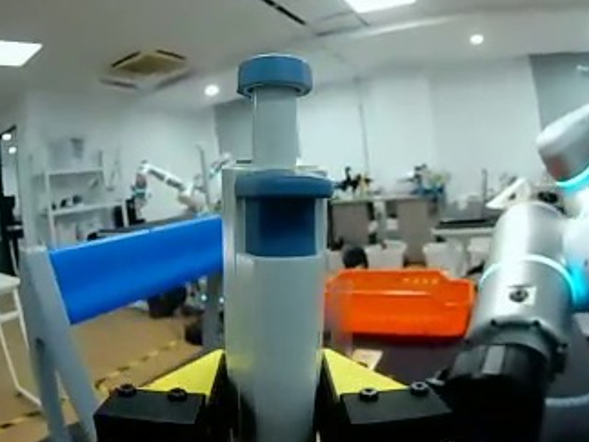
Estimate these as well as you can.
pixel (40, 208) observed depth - 13.3 ft
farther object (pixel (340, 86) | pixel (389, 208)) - pixel (340, 86)
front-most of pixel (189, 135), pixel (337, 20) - pixel (337, 20)
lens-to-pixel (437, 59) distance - 15.5 ft
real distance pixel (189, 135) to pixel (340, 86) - 8.7 ft
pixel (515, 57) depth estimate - 14.6 ft
